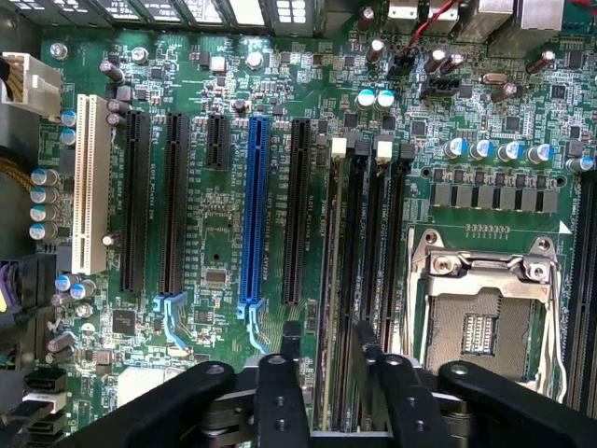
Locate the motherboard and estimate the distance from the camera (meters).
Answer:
[214,233], 0.186 meters

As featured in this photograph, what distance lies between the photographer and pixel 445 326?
18.1 cm

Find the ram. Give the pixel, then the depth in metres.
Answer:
(328,280), 0.183 metres

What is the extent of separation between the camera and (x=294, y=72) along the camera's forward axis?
18.1 centimetres

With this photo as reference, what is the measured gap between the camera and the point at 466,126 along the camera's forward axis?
0.587ft

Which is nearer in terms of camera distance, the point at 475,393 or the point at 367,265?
the point at 475,393

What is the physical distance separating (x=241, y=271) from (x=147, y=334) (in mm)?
61

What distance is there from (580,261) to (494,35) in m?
0.117

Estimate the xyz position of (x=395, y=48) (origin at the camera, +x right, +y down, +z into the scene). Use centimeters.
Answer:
(4.7, -8.8, 17.8)

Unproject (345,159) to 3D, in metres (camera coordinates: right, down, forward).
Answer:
(0.023, -0.034, 0.178)

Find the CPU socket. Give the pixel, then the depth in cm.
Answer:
(485, 308), 18.1 cm

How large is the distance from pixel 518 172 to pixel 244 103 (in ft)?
0.455

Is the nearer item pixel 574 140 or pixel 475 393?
pixel 475 393

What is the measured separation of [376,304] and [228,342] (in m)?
0.078

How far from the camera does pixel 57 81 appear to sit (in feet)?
0.592

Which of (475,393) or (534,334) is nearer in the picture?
(475,393)

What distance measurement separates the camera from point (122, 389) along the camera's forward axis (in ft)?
0.604

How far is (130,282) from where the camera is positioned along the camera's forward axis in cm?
17.9

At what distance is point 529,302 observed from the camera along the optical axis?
179mm

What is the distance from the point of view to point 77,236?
0.568 feet
